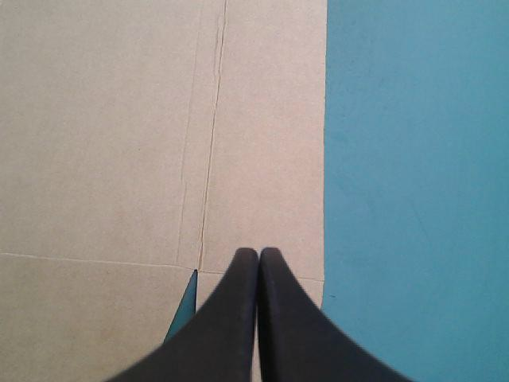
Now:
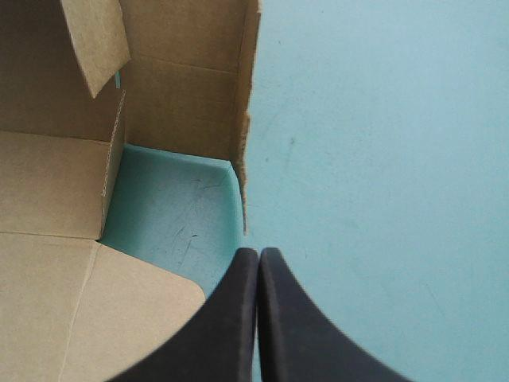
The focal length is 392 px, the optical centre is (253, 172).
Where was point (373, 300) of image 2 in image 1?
[356, 217]
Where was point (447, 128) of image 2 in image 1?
[453, 40]
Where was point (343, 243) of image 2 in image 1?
[330, 159]
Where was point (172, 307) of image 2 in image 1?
[146, 217]
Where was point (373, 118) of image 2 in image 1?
[375, 23]
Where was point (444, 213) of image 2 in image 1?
[439, 133]
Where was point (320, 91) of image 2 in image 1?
out of view
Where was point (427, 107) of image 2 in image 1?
[435, 15]
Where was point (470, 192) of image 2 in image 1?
[468, 112]
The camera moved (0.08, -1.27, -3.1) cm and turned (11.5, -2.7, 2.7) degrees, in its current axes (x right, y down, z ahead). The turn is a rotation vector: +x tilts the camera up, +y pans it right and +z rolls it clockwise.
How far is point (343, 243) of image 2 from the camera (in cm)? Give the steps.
In image 1: (330, 159)
Lens distortion: small
Corrected for the turn = (330, 159) rotated by (-11.5, 2.7, -2.7) degrees = (352, 234)
Disparity in x = 352 - 343 = 9 px, too small to triangulate
Estimated depth ≈ 36.6 cm
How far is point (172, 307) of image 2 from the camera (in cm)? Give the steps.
In image 1: (146, 217)
Lens distortion: small
Corrected for the turn = (146, 217) rotated by (-11.5, 2.7, -2.7) degrees = (165, 304)
Disparity in x = 165 - 172 = -7 px, too small to triangulate
Estimated depth ≈ 31.8 cm
